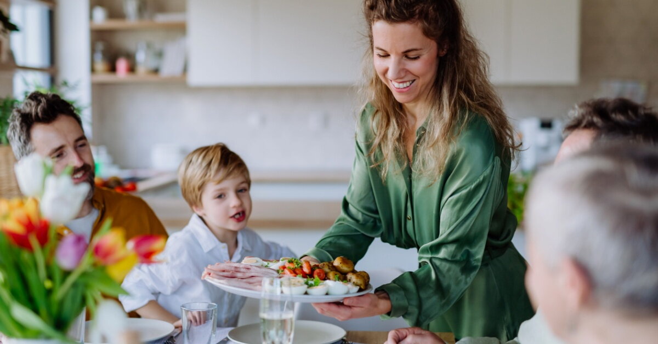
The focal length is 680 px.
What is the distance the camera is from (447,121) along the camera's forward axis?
1.67 meters

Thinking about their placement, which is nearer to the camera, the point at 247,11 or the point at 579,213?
the point at 579,213

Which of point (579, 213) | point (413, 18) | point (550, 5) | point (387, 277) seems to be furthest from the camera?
point (550, 5)

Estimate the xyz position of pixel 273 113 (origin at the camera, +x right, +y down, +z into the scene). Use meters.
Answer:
(-0.45, -0.48, 5.55)

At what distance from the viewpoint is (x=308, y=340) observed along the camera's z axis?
1558 millimetres

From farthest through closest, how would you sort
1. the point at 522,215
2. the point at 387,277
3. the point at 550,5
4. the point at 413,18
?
the point at 550,5 > the point at 522,215 > the point at 387,277 > the point at 413,18

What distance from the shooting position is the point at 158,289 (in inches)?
79.3

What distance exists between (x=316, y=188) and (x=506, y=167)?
3339 millimetres

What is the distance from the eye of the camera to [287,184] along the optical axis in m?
5.05

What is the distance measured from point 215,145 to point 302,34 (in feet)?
9.49

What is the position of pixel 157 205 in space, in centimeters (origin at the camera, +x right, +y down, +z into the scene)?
(-77, 15, 307)

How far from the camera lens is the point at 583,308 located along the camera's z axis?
77 cm

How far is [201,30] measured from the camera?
5047 millimetres

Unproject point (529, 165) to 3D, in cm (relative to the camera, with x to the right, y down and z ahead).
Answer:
(148, -5, 503)

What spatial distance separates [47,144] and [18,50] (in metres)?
3.63

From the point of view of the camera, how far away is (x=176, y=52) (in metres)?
5.30

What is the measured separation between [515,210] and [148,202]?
5.26 ft

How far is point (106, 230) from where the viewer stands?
3.15 ft

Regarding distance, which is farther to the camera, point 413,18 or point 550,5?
point 550,5

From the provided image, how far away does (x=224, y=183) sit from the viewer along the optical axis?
219 cm

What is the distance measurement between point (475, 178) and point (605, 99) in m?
0.33

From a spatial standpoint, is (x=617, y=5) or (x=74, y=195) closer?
(x=74, y=195)

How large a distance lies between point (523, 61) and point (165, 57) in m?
2.71
